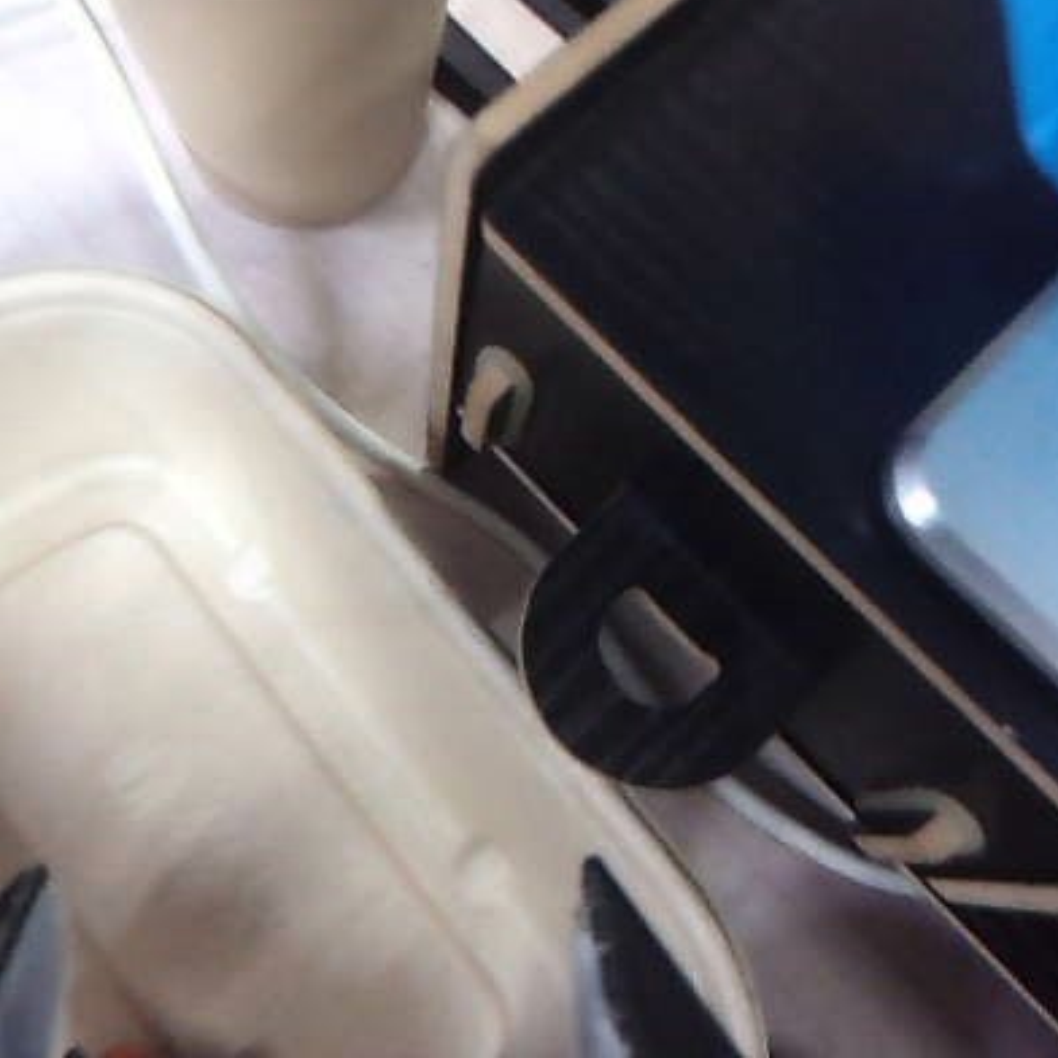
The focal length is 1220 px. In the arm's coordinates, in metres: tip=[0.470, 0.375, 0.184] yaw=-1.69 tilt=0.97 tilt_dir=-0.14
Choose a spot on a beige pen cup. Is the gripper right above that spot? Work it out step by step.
Beige pen cup: pixel (282, 33)
Going straight down, the gripper lands at: (364, 925)
Offset right in the picture ≈ -0.018 m
Offset up in the picture ≈ 0.126 m
Picture right, in the arm's axes = (cos(yaw), sin(yaw)) = (cos(-1.69), sin(-1.69)) = (-0.119, -0.993)
Picture up, in the arm's axes = (-sin(yaw), cos(yaw)) = (0.993, -0.119)
Move = offset right · picture right + offset up · picture up = -0.018 · (-0.119, -0.993) + 0.126 · (0.993, -0.119) = (0.127, 0.003) m
Target = tip + move = (0.470, 0.375) + (0.127, 0.003) = (0.597, 0.378) m
Distance to move = √(0.127² + 0.003²) = 0.127 m
Lined up (within 0.02 m)? 0.127 ≥ 0.02, so no
